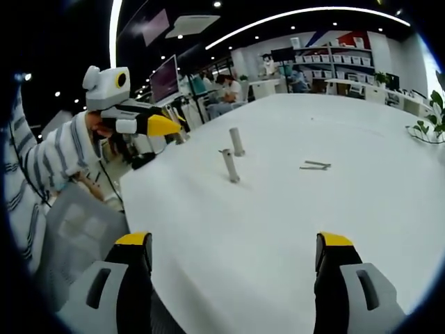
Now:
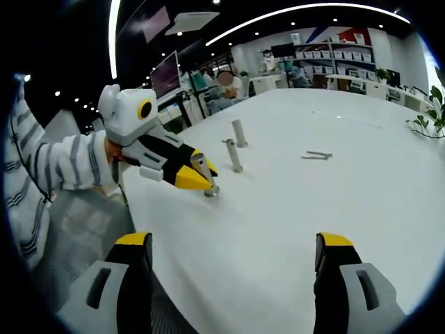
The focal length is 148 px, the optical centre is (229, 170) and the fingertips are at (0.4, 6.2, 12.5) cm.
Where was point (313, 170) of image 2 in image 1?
[312, 179]
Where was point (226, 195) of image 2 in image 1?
[223, 203]
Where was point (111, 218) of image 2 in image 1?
[108, 223]
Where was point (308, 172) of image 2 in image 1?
[306, 183]
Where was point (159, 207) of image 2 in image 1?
[157, 212]
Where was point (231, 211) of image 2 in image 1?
[228, 218]
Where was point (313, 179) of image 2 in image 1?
[312, 189]
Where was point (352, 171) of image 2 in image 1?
[351, 180]
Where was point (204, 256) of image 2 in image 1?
[202, 261]
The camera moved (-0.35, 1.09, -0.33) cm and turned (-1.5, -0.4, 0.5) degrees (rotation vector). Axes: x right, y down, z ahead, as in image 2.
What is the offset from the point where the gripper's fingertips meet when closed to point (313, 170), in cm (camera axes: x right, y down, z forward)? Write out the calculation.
In image 1: (312, 179)
Lens distortion: too large to triangulate
Estimated depth ≈ 21.7 cm
Right of the camera ≈ 14.0 cm
Down from the camera ≈ 0.0 cm
From the fingertips = (right, down, depth) - fingertips = (14.0, 0.0, 21.7) - (0.4, 6.2, 12.5) = (13.6, -6.2, 9.2) cm
Between the fingers? no
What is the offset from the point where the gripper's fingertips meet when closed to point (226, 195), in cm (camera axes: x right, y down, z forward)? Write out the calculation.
In image 1: (223, 203)
Lens distortion: small
Without the rotation = (223, 203) rotated by (1.5, 0.4, -0.5) degrees = (224, 199)
Disparity in y = 199 - 195 = 4 px, too small to triangulate
Estimated depth ≈ 23.0 cm
Right of the camera ≈ -0.5 cm
Down from the camera ≈ 4.1 cm
From the fingertips = (right, down, depth) - fingertips = (-0.5, 4.1, 23.0) - (0.4, 6.2, 12.5) = (-0.9, -2.1, 10.5) cm
Between the fingers? no
